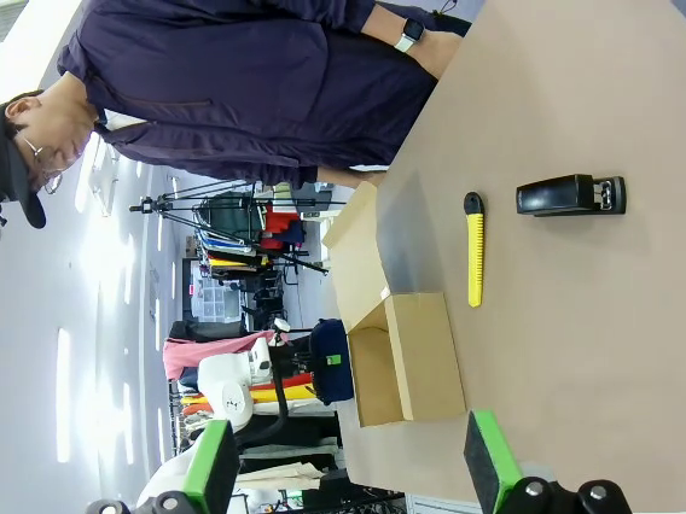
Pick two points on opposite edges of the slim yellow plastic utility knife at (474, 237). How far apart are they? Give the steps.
True span ≈ 14.7 cm
Opposite edges: (474, 192), (474, 307)
Span in pixels = 307 − 192 = 115 px
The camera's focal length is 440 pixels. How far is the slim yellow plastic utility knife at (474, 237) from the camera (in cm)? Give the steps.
Depth = focal length × true span / span in pixels = 440 × 14.7 / 115 = 56.2 cm
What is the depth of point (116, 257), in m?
4.85
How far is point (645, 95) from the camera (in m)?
0.27
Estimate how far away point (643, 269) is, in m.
0.30
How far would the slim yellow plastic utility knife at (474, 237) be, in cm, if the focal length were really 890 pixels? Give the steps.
Depth = focal length × true span / span in pixels = 890 × 14.7 / 115 = 113.8 cm
